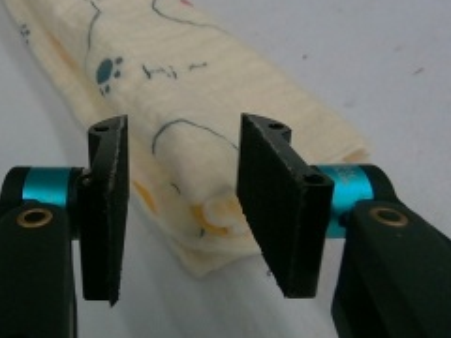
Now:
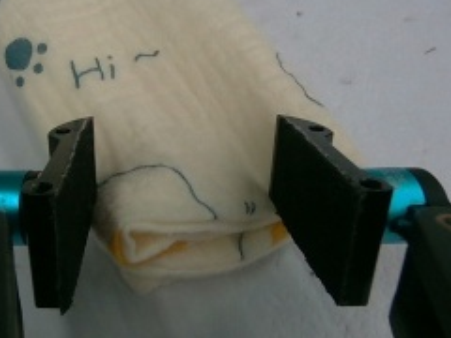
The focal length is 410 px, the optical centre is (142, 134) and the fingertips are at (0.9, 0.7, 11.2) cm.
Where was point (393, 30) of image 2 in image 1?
[385, 59]
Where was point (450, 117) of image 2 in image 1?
[439, 123]
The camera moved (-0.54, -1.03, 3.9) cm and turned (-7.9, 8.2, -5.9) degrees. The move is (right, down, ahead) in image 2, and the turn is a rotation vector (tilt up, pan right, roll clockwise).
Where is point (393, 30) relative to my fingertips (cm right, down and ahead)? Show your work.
Same point in image 1: (385, 59)
Lens distortion: small
Corrected for the turn = (385, 59) rotated by (7.9, -8.2, 5.9) degrees = (326, 28)
Disparity in x = 326 - 393 = -67 px
Pixels from centre = 326 - 142 = 184 px
Depth = (focal length * move right - pixels from centre * move ahead) / disparity = (410 * (-0.54) - 184 * 3.9) / (-67) = (-221.4 - 717.6) / (-67) = -939 / (-67) = 14.0 cm
Right of the camera = (x - centre x) * depth / focal length = (393 - 142) * 14.0 / 410 = 8.6 cm
Down from the camera = (y - centre y) * depth / focal length = (30 - 134) * 14.0 / 410 = -3.6 cm
From the fingertips = (right, down, depth) - fingertips = (8.6, -3.6, 14.0) - (0.9, 0.7, 11.2) = (7.7, -4.3, 2.8) cm
Between the fingers? no
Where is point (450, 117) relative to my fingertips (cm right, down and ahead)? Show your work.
Same point in image 1: (439, 123)
Lens distortion: small
Corrected for the turn = (439, 123) rotated by (7.9, -8.2, 5.9) degrees = (362, 95)
Disparity in x = 362 - 450 = -88 px
Pixels from centre = 362 - 142 = 220 px
Depth = (focal length * move right - pixels from centre * move ahead) / disparity = (410 * (-0.54) - 220 * 3.9) / (-88) = (-221.4 - 858) / (-88) = -1079.4 / (-88) = 12.3 cm
Right of the camera = (x - centre x) * depth / focal length = (450 - 142) * 12.3 / 410 = 9.2 cm
Down from the camera = (y - centre y) * depth / focal length = (117 - 134) * 12.3 / 410 = -0.5 cm
From the fingertips = (right, down, depth) - fingertips = (9.2, -0.5, 12.3) - (0.9, 0.7, 11.2) = (8.3, -1.2, 1.1) cm
Between the fingers? no
